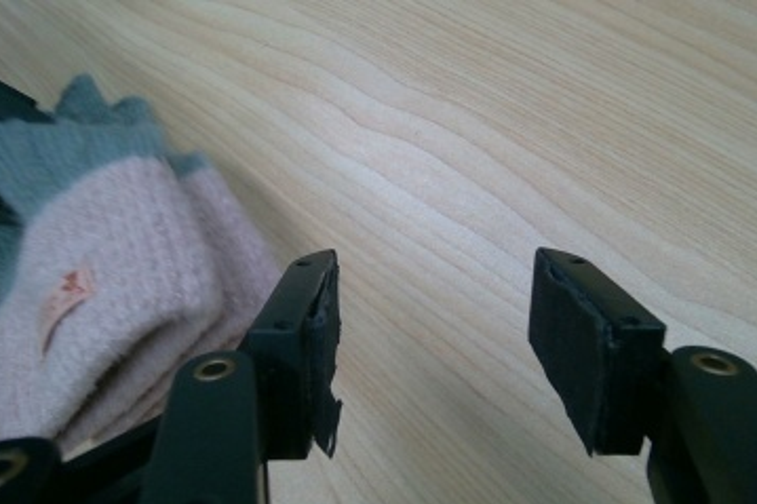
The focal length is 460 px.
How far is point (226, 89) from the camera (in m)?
0.204
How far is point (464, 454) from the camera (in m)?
0.138
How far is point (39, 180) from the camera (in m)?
0.141
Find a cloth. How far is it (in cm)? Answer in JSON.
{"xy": [133, 289], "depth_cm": 12.2}
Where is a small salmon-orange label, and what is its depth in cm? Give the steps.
Location: (74, 289)
Edge pixels: (41, 329), (90, 271)
Apparent span = sqrt((90 - 41)^2 + (329 - 271)^2) = 76 px
True span: about 2.0 cm
Depth = focal length * true span / apparent span = 460 * 2.0 / 76 = 12.1 cm
